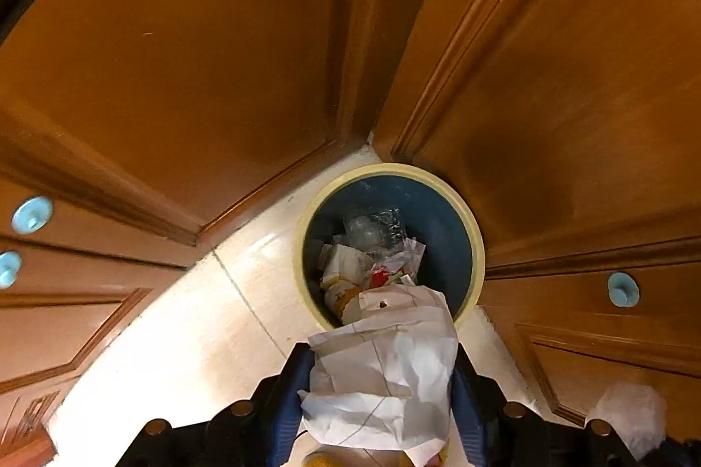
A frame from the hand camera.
the white paper at (379, 377) is the destination; in depth from the camera, the round trash bin at (437, 216) goes closer
Sliding the round trash bin at (437, 216) over to the white paper at (379, 377) would move it in the image in this vertical direction: down.
